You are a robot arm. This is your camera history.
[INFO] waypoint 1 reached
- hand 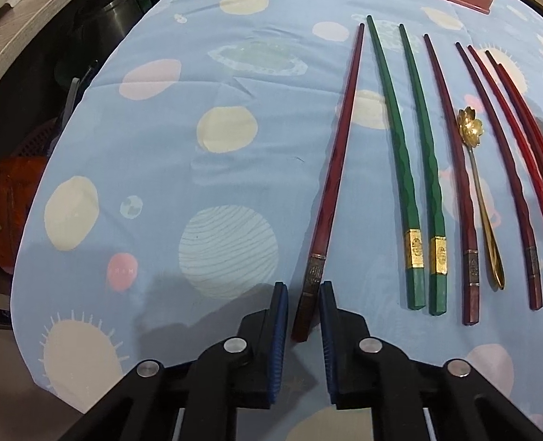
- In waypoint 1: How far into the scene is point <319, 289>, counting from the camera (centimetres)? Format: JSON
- {"result_cm": 12.2}
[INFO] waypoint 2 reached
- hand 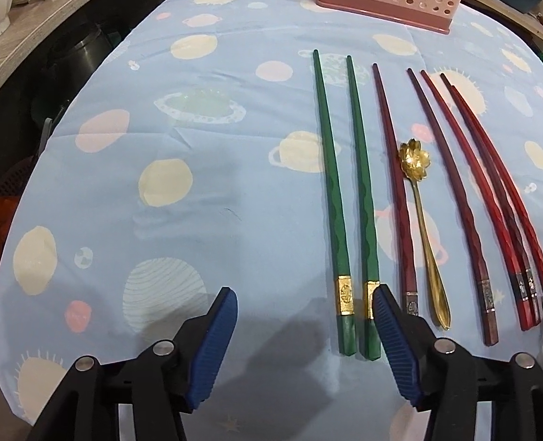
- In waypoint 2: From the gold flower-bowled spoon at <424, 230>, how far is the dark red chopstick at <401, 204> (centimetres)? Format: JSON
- {"result_cm": 2.1}
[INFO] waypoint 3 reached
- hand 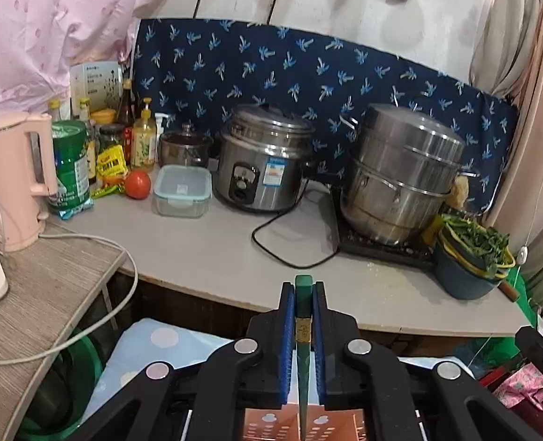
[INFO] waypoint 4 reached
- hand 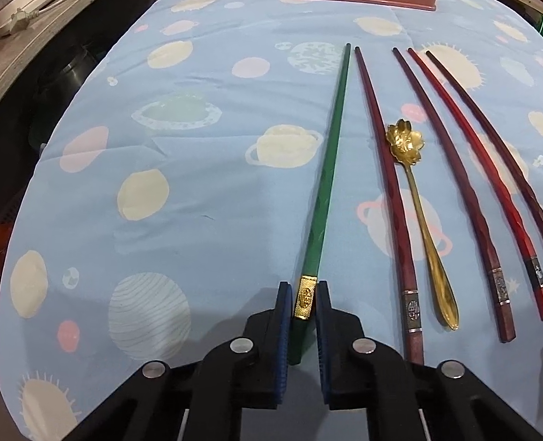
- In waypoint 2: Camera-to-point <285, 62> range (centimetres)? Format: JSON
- {"result_cm": 21.7}
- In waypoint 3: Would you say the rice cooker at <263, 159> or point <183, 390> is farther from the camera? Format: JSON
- {"result": "rice cooker at <263, 159>"}
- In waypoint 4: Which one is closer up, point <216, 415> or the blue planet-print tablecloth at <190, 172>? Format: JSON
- {"result": "point <216, 415>"}
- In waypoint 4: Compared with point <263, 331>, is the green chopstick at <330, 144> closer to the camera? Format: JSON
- {"result": false}
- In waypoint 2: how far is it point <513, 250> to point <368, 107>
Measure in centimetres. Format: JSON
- {"result_cm": 14.9}
